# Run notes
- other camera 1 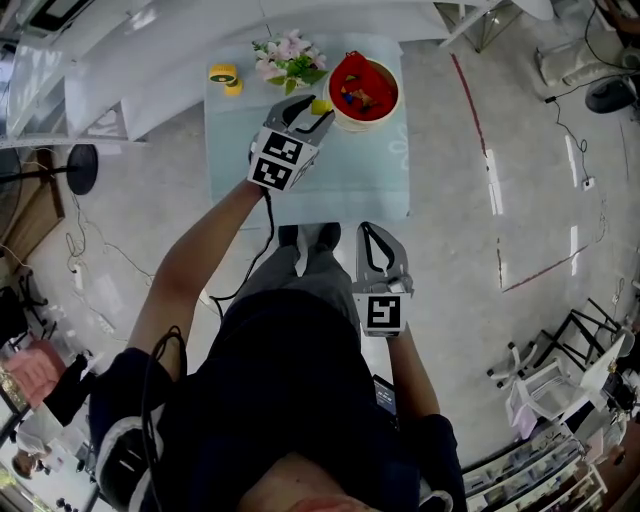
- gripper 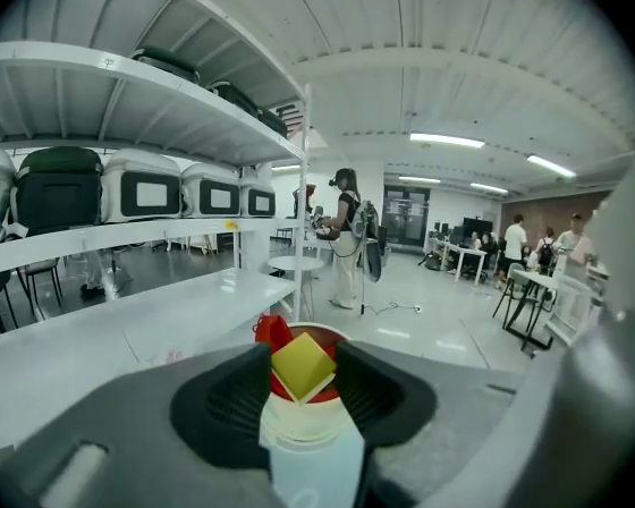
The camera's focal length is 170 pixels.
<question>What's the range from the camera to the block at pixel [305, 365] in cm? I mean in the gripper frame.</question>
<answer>Roughly 10 centimeters</answer>
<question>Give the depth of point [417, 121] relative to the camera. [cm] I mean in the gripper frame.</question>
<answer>Roughly 230 centimeters</answer>
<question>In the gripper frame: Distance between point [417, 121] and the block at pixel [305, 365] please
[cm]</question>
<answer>Roughly 363 centimeters</answer>
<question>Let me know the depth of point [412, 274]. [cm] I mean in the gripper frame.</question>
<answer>Roughly 360 centimeters</answer>
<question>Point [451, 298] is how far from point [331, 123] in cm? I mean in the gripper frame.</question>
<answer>Roughly 365 centimeters</answer>
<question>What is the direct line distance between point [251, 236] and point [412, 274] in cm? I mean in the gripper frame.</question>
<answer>Roughly 355 centimeters</answer>
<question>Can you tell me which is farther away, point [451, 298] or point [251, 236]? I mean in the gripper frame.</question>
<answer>Point [451, 298]</answer>
